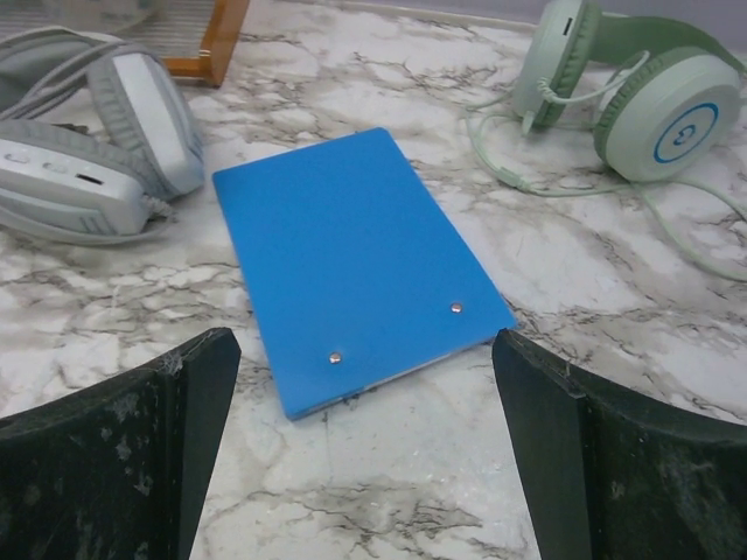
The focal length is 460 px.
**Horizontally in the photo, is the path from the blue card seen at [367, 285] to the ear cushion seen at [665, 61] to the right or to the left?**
right

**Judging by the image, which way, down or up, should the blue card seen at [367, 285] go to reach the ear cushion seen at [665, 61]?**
up

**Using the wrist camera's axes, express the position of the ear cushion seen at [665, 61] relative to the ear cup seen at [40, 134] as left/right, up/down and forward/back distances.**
right 420 millimetres, then up 67 millimetres, then forward 42 millimetres

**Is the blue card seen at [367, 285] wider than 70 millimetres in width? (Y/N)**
Y

